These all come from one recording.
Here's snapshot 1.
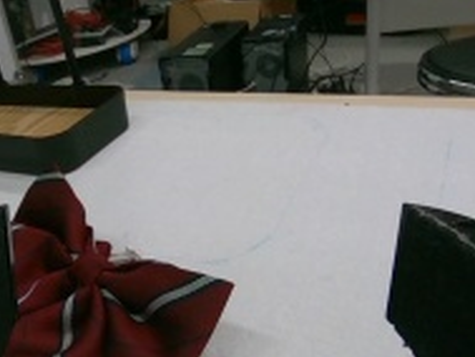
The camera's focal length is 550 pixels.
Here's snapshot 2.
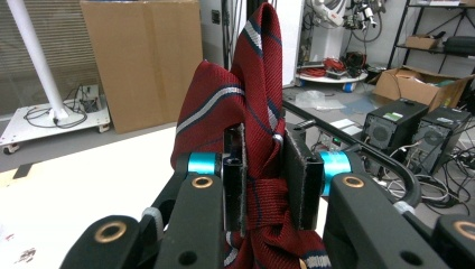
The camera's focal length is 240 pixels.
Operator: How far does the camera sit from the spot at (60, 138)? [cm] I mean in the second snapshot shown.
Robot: 176.5 centimeters
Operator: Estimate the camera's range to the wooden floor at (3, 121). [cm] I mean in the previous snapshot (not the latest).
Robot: 44.6 centimeters
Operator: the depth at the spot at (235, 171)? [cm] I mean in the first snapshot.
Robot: 34.2 centimeters
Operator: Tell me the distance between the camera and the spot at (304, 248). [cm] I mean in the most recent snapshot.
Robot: 8.4 centimeters
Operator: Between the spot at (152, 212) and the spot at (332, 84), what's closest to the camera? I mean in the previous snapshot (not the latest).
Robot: the spot at (152, 212)
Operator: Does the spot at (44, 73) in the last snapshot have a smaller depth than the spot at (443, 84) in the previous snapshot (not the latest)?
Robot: no
